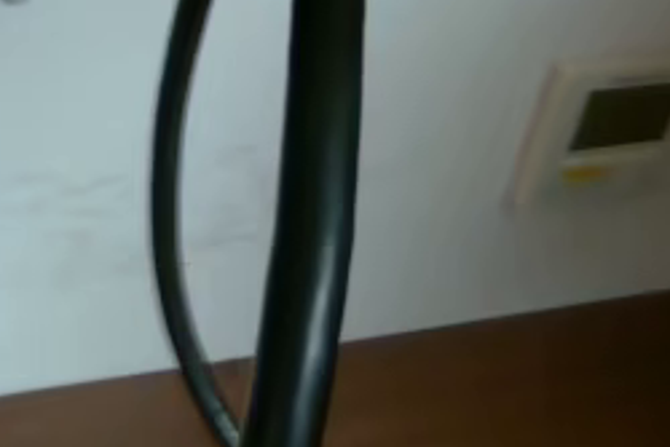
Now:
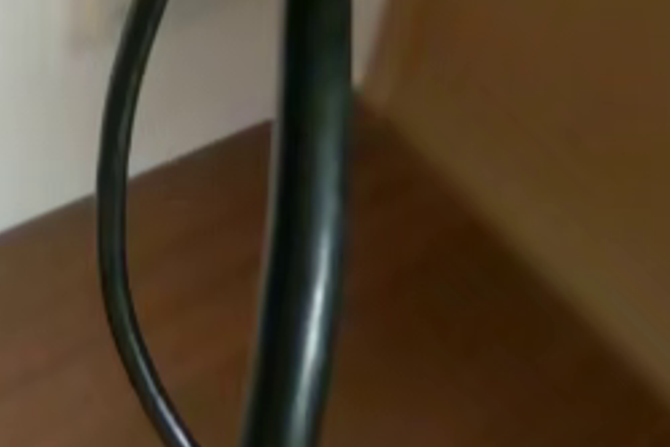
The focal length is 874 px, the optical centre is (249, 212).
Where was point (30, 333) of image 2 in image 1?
[415, 410]
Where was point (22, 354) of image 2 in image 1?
[408, 423]
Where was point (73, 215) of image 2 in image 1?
[453, 335]
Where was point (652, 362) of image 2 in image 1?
out of view
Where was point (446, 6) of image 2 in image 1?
out of view
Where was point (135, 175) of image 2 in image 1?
[503, 317]
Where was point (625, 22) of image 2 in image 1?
out of view
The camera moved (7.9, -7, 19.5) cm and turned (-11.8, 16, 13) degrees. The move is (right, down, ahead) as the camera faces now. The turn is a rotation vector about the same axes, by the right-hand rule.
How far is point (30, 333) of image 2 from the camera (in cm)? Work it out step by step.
Same point in image 1: (415, 410)
Lens distortion: small
Without the rotation = (415, 410) rotated by (11.8, -16, -13) degrees = (188, 212)
Shift in x = 188 - 30 = 158 px
Pixels from centre = 188 - 249 = -61 px
Depth = (focal length * move right - pixels from centre * move ahead) / shift = (874 * 7.9 - (-61) * 19.5) / 158 = (6904.6 - (-1189.5)) / 158 = 8094.1 / 158 = 51.2 cm
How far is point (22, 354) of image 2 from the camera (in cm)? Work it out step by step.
Same point in image 1: (408, 423)
Lens distortion: small
Without the rotation = (408, 423) rotated by (11.8, -16, -13) degrees = (184, 226)
Shift in x = 184 - 22 = 162 px
Pixels from centre = 184 - 249 = -65 px
Depth = (focal length * move right - pixels from centre * move ahead) / shift = (874 * 7.9 - (-65) * 19.5) / 162 = (6904.6 - (-1267.5)) / 162 = 8172.1 / 162 = 50.4 cm
